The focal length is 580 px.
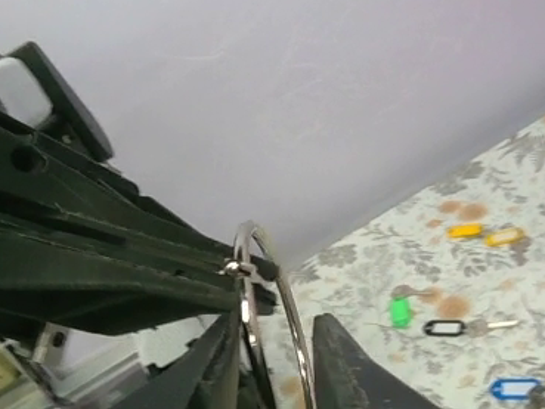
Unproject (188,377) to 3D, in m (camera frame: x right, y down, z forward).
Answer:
(-0.014, 0.030, 0.098)

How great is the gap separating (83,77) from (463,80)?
1.860 feet

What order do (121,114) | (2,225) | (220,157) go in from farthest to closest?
(220,157), (121,114), (2,225)

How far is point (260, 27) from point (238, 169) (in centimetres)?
19.9

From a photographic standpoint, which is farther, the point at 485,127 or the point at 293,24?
the point at 485,127

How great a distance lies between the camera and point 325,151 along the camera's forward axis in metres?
0.895

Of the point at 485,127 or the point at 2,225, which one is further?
the point at 485,127

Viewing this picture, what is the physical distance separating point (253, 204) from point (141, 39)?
285mm

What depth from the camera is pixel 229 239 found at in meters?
0.902

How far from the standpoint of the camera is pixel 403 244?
0.800m

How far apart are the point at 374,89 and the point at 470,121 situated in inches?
7.48

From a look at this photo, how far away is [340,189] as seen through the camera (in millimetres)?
927

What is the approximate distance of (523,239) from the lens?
70.5cm

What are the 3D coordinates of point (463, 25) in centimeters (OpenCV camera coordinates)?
(28.7, -26.8, 88.7)

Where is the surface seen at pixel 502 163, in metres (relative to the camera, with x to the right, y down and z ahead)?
(0.340, -0.060, 0.855)

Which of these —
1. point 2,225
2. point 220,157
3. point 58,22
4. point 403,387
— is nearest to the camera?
point 403,387

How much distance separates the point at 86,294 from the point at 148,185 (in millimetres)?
650

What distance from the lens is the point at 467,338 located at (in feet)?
2.028

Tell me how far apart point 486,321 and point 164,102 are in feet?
1.621

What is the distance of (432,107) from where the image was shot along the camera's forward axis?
0.923m

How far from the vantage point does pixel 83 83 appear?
0.755 m

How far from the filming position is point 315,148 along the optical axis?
2.912ft

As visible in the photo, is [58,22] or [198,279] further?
[58,22]
